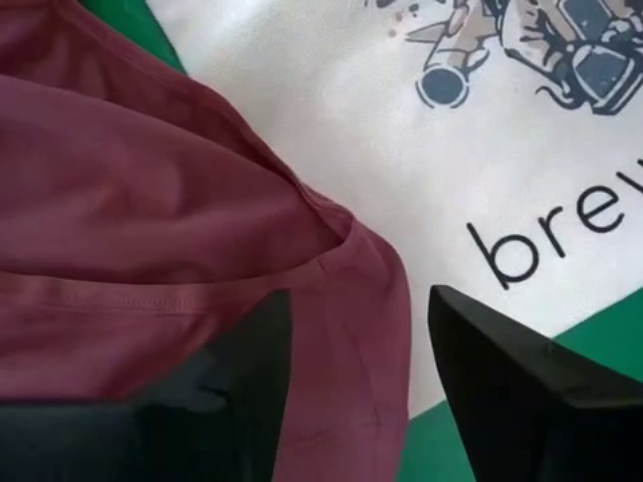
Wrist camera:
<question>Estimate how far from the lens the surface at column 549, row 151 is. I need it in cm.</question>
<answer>Approx. 17.7 cm.</answer>
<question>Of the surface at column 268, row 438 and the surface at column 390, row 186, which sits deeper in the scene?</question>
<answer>The surface at column 390, row 186.</answer>
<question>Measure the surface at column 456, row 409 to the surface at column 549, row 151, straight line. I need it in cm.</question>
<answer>Approx. 12.9 cm.</answer>
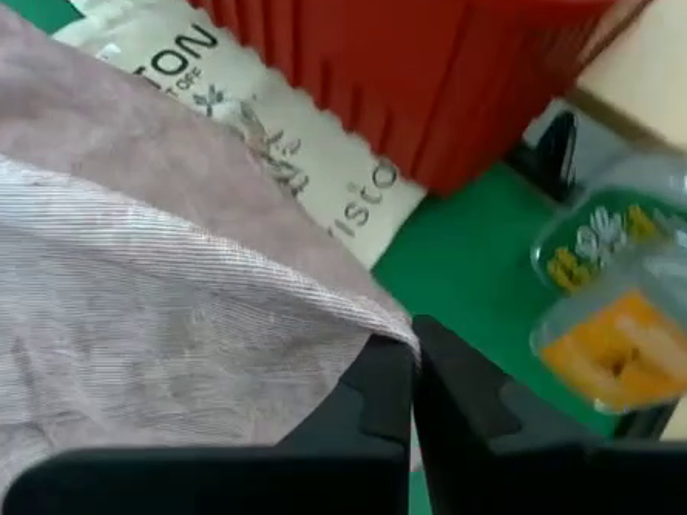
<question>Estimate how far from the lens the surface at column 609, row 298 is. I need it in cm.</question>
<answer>Approx. 27.2 cm.</answer>
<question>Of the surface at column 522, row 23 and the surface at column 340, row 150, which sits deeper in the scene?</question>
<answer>The surface at column 340, row 150.</answer>
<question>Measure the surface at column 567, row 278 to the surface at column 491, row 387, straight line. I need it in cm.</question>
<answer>Approx. 32.4 cm.</answer>
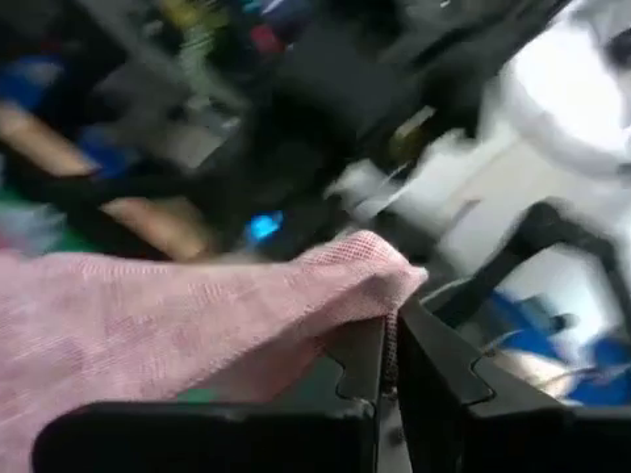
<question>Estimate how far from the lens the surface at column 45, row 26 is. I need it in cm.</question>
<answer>Approx. 39.7 cm.</answer>
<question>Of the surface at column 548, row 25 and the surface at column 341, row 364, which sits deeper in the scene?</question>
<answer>The surface at column 548, row 25.</answer>
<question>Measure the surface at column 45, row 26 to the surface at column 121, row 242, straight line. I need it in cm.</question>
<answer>Approx. 21.0 cm.</answer>
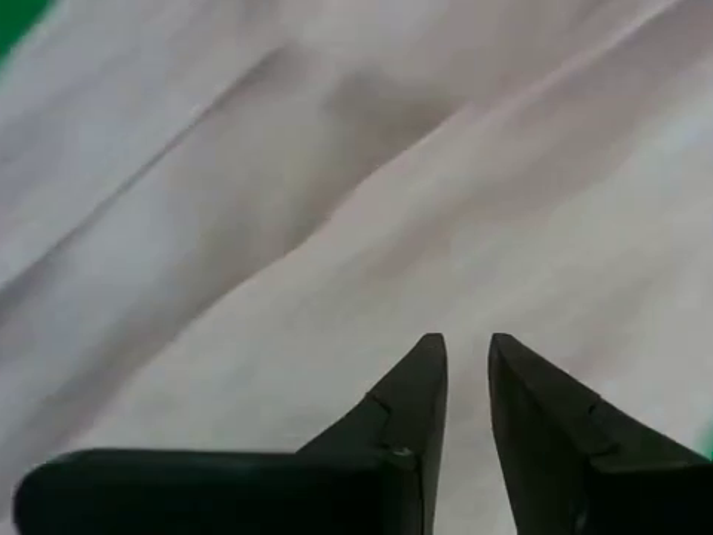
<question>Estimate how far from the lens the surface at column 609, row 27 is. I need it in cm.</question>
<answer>Approx. 20.7 cm.</answer>
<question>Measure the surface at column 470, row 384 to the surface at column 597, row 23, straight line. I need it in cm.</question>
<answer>Approx. 17.2 cm.</answer>
